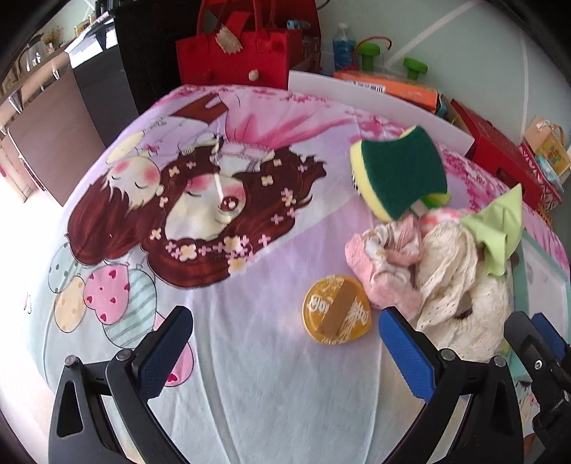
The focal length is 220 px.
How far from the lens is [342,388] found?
134 millimetres

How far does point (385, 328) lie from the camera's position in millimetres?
97

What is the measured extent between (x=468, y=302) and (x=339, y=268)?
11.4cm

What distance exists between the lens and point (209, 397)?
4.97 inches

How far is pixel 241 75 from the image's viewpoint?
1.225 feet

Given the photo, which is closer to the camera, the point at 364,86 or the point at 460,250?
the point at 460,250

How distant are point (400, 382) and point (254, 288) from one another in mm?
146

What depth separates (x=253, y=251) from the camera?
18.5 centimetres

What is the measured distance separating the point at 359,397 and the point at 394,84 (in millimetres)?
513

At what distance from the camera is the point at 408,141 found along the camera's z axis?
0.166 meters

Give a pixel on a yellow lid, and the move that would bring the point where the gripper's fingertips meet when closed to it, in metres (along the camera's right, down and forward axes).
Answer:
(337, 315), offset (0.037, 0.013, 0.013)

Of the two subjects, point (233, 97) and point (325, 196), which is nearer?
point (325, 196)

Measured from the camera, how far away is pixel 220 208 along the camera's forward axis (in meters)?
0.203

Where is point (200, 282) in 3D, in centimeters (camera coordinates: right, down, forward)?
(-6.8, 3.0, 16.8)

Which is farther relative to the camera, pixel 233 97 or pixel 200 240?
pixel 233 97

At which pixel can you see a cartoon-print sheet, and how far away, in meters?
[250,357], 0.144 meters

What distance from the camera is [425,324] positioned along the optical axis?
13.3 cm

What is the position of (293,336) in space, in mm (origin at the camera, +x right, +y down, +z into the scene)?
(7, 67, 153)

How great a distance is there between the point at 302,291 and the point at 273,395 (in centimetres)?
8.4
